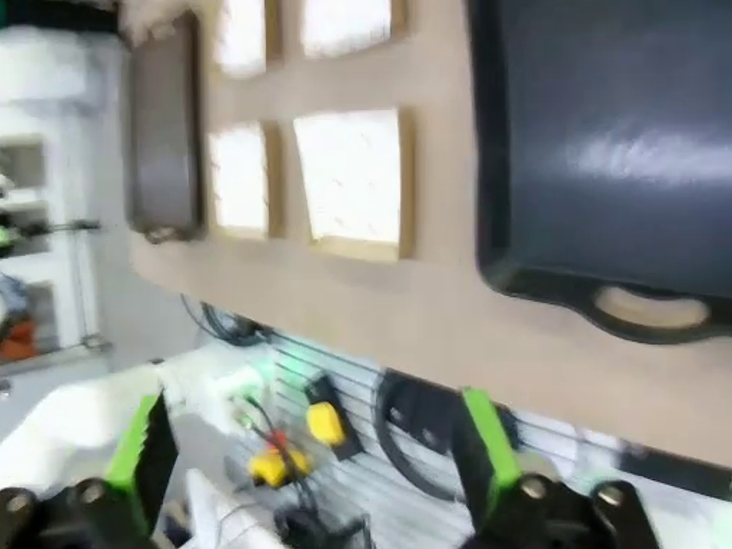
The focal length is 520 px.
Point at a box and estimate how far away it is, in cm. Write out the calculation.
Position in the image: (350, 176)
Edge pixels: (354, 112), (354, 256)
Span in pixels = 256 - 112 = 144 px
Actual span: about 14.2 cm
Distance from the camera = focal length * actual span / span in pixels = 520 * 14.2 / 144 = 51.3 cm
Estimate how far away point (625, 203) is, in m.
0.317
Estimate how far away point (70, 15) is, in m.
2.346
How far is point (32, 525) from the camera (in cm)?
8.1
